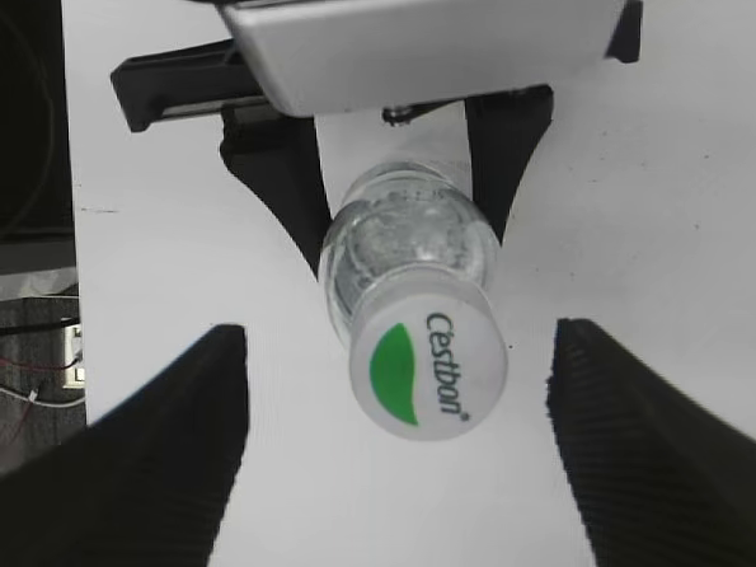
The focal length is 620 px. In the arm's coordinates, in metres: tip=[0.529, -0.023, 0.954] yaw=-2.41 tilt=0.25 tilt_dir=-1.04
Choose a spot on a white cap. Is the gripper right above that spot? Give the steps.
White cap: at (428, 366)
Where the gripper would land: (403, 368)
Error right in the picture ≈ 0.004 m
Error up in the picture ≈ 0.000 m
Picture right, in the arm's axes = (cos(yaw), sin(yaw)) = (cos(-2.41), sin(-2.41)) = (-0.744, -0.668)
Picture up, in the arm's axes = (-sin(yaw), cos(yaw)) = (0.668, -0.744)
Move = error right * picture right + error up * picture up = 0.004 * (-0.744, -0.668) + 0.000 * (0.668, -0.744) = (-0.003, -0.003) m
New position = tip + move = (0.529, -0.023) + (-0.003, -0.003) = (0.526, -0.026) m
Distance to move = sqrt((-0.003)^2 + (-0.003)^2) = 0.004 m
Lined up (within 0.02 m)? 0.004 < 0.02, so yes
